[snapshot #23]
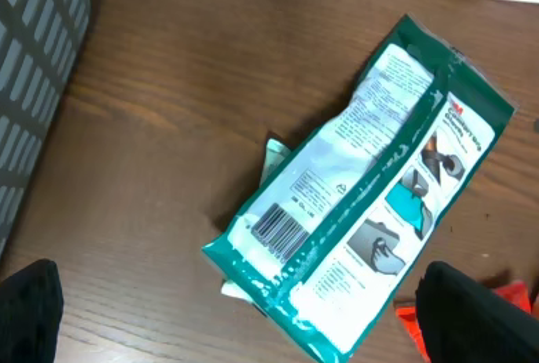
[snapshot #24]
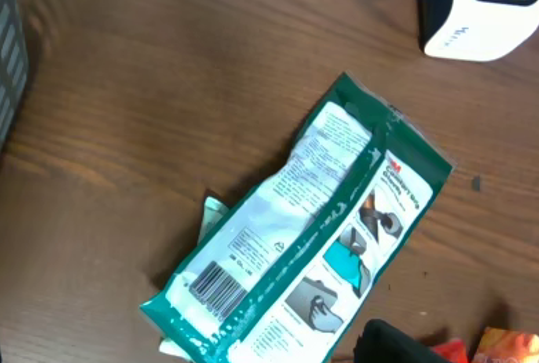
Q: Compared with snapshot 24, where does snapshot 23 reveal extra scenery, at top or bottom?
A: bottom
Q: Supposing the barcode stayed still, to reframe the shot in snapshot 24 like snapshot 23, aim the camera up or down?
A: down
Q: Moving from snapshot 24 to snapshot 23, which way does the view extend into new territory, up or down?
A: down
